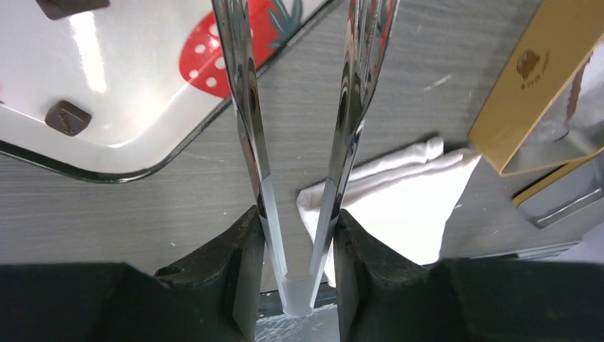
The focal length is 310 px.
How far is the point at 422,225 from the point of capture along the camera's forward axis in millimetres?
388

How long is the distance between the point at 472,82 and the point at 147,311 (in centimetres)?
28.3

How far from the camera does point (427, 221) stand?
383 mm

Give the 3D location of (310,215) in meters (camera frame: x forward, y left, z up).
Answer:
(0.305, -0.008, -0.042)

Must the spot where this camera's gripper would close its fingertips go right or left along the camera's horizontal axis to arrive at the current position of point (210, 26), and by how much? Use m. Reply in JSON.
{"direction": "left", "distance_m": 0.047}

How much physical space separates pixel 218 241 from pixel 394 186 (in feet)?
0.78

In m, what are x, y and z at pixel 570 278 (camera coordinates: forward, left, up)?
(0.033, -0.029, -0.012)

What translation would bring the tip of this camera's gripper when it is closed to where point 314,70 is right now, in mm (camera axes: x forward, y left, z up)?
(59, -11, 87)

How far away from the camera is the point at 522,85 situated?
9.31 inches

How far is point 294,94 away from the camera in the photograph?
21.8 cm

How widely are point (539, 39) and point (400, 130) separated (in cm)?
11.5

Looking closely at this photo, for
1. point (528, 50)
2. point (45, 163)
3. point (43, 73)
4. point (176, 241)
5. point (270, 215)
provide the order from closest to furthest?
point (270, 215), point (43, 73), point (45, 163), point (528, 50), point (176, 241)

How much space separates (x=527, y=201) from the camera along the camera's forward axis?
47.8cm

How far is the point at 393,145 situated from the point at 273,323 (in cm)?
46.2

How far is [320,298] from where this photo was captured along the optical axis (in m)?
0.55

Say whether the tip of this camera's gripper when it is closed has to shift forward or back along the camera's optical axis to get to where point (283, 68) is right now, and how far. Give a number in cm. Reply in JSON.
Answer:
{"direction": "forward", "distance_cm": 5.1}

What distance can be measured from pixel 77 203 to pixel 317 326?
23.16 inches

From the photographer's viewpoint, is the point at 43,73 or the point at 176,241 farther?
the point at 176,241

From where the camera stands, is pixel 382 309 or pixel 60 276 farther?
pixel 382 309

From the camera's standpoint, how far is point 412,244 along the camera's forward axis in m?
0.42

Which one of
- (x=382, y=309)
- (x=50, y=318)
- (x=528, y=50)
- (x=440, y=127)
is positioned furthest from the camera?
(x=440, y=127)

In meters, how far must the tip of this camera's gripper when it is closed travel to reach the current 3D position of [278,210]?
0.17

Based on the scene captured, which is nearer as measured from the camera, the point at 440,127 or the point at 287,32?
the point at 287,32

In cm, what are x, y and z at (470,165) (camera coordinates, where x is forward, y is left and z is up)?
(30.9, -17.0, 0.7)

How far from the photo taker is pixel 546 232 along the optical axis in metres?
0.63

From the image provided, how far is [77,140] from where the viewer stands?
0.19 metres

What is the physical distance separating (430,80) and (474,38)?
0.04 meters
